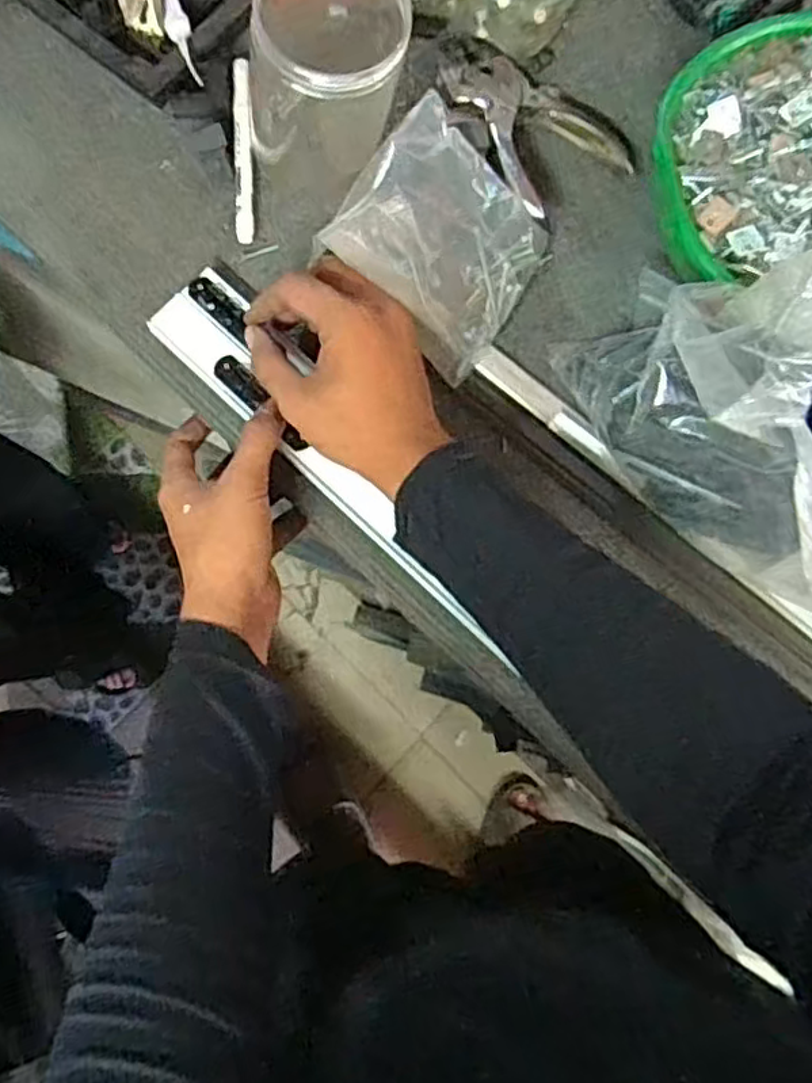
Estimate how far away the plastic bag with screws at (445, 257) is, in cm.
53.5
